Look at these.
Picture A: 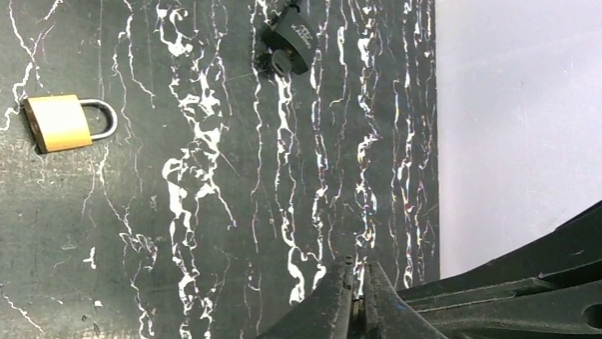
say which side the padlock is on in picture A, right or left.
left
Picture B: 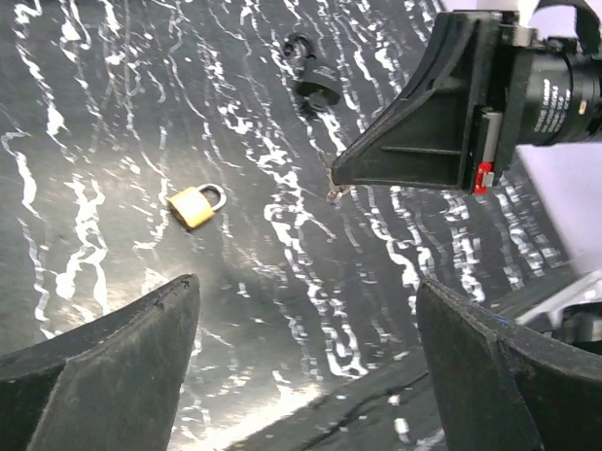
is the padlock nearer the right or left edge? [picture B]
left
